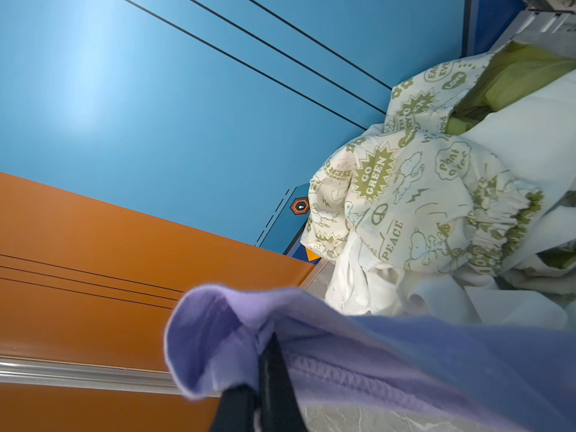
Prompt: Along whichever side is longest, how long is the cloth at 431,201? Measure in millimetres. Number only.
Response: 272

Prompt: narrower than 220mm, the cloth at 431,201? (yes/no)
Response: Yes

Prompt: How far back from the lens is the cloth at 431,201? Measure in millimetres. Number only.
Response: 280

